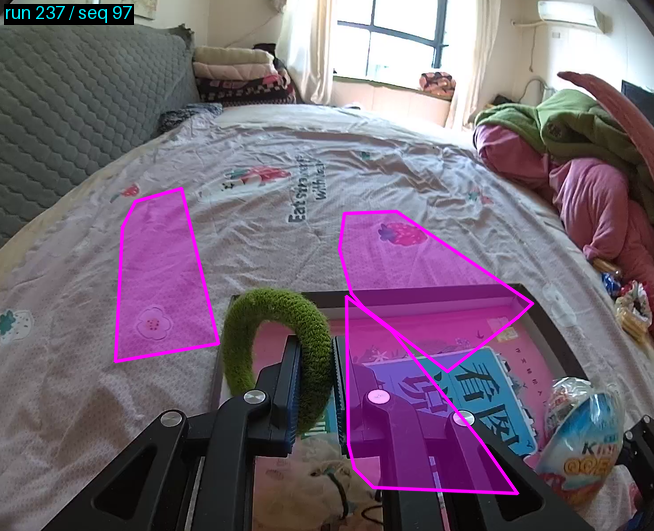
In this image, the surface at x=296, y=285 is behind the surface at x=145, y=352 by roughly 9.6 cm.
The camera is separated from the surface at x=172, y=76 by 92.0 cm.
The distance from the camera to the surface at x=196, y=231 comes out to 31.4 cm.
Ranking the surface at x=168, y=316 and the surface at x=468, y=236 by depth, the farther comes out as the surface at x=468, y=236.
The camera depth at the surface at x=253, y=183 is 43.3 cm.
